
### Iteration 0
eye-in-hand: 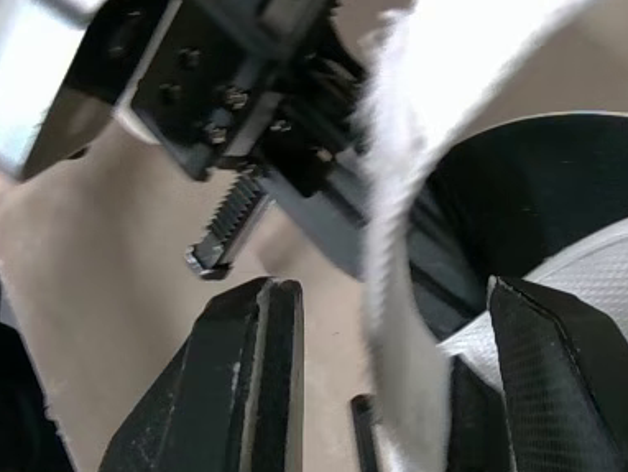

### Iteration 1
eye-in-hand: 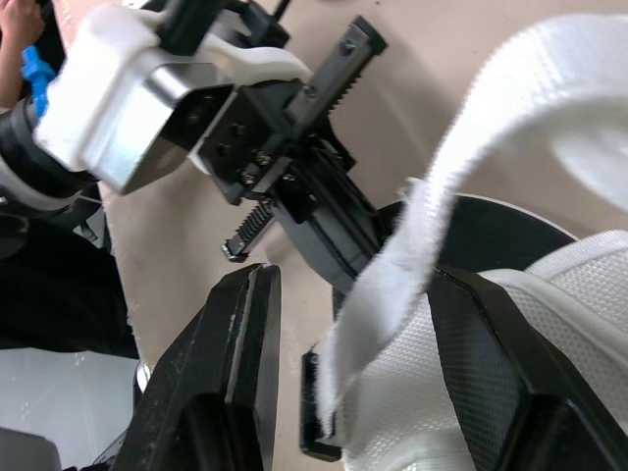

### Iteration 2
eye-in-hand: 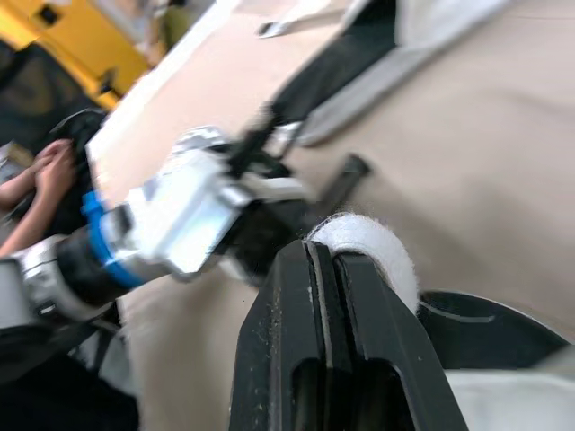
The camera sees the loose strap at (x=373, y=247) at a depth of 0.091 m.
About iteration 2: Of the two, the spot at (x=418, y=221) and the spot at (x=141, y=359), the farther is the spot at (x=141, y=359).
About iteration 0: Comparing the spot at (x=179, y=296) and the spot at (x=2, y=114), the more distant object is the spot at (x=179, y=296).
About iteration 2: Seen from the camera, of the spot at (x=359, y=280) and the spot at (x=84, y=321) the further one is the spot at (x=84, y=321).
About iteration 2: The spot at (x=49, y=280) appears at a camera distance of 0.235 m.
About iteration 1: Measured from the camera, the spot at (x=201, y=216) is 0.250 m away.
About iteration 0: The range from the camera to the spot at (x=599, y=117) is 0.164 m.
